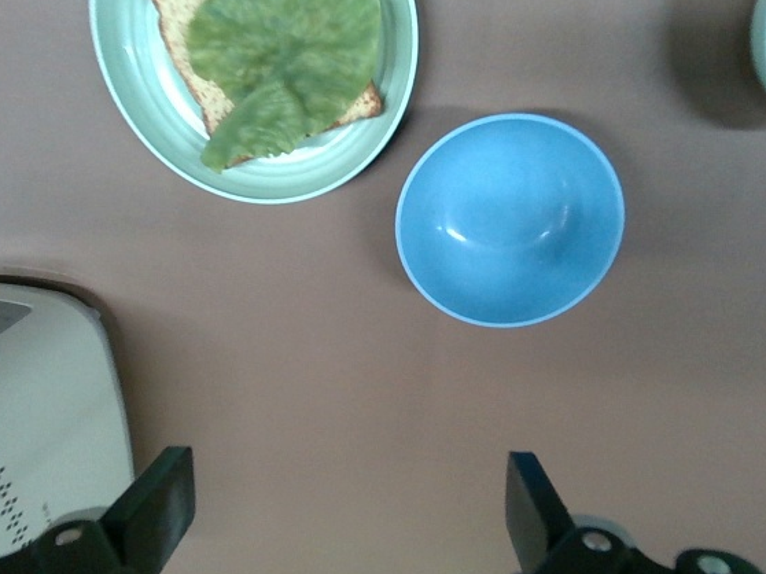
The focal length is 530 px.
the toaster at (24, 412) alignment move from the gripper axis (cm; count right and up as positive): [-22.7, -4.2]
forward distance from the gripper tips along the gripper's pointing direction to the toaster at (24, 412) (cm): 17.9
